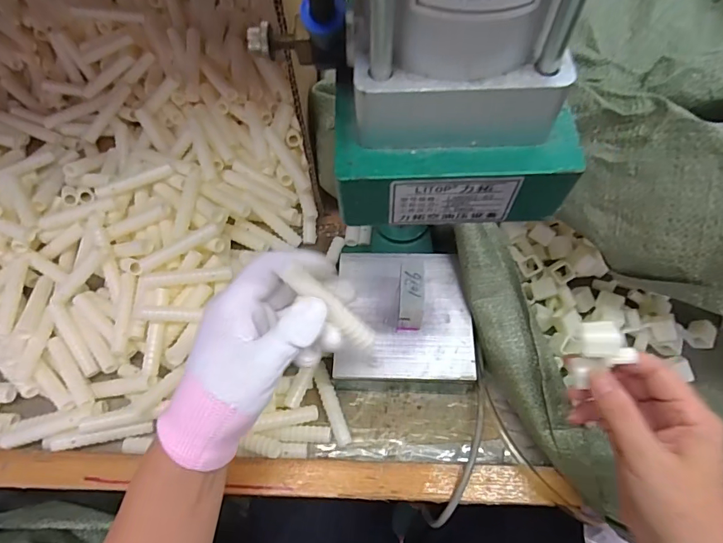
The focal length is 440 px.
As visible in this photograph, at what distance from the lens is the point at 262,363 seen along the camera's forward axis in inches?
10.25

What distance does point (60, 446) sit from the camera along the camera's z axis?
0.376 metres

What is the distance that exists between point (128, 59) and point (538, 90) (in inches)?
20.87

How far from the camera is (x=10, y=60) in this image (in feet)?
1.822

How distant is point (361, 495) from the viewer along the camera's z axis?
35.9 cm

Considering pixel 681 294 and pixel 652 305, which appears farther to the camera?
pixel 652 305

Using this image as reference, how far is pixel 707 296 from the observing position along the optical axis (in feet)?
1.047

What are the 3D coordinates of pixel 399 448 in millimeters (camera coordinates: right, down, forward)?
(33, 158, 394)

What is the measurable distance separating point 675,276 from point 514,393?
14.9 cm

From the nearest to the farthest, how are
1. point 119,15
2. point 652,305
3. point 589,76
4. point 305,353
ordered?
1. point 305,353
2. point 589,76
3. point 652,305
4. point 119,15

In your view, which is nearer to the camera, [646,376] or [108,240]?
[646,376]

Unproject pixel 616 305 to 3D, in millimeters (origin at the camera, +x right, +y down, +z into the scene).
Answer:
(235, 31, 410)

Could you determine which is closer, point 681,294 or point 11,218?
point 681,294

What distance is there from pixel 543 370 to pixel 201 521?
0.898ft

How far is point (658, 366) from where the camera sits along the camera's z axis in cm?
28.4

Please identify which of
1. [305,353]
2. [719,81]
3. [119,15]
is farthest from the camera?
[119,15]

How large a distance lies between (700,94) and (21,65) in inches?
28.19

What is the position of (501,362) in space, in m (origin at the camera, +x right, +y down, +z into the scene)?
(0.119, 0.077, 0.375)

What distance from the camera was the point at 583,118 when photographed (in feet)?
1.067

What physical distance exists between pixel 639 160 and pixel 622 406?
0.165 m

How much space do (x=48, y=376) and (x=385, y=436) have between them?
31.2 cm

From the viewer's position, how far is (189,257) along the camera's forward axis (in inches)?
16.78

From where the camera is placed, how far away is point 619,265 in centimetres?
34.2
